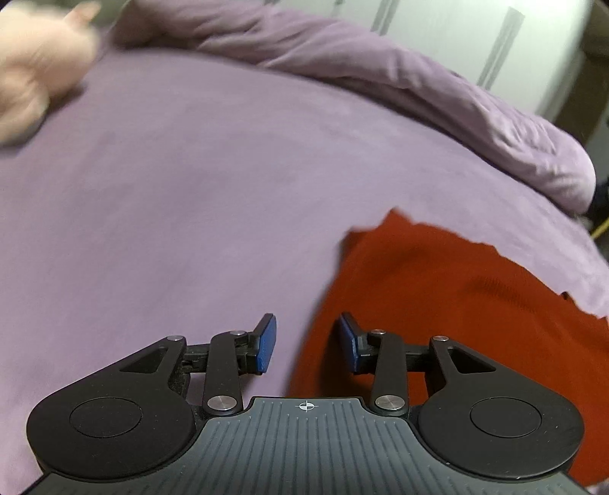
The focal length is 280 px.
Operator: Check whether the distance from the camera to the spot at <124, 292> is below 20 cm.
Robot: yep
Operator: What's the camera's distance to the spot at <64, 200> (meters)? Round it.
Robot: 0.18 m
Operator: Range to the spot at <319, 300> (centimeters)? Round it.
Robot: 19 cm
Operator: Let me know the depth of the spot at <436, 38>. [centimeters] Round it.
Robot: 133 cm
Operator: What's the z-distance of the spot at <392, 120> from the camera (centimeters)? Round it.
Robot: 54 cm
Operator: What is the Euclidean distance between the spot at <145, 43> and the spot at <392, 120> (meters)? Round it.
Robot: 0.77 m
